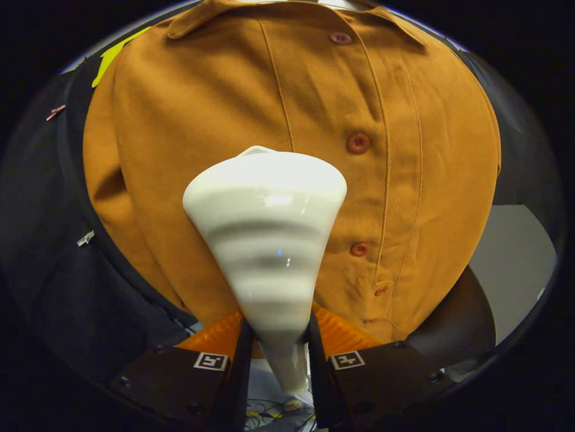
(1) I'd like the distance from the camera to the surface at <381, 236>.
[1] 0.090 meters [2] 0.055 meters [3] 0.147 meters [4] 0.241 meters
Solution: [3] 0.147 meters
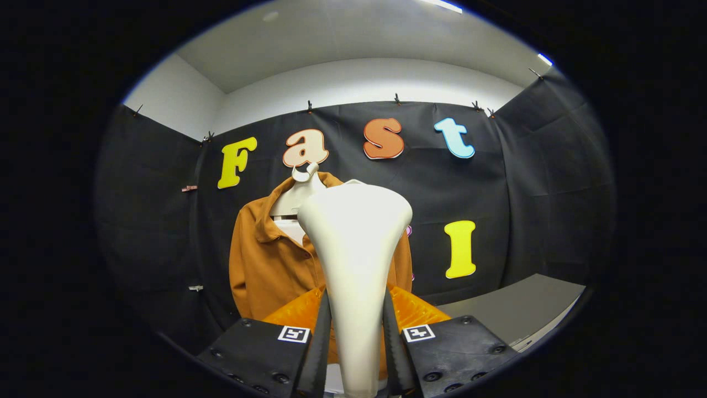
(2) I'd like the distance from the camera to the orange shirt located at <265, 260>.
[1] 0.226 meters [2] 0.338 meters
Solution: [2] 0.338 meters
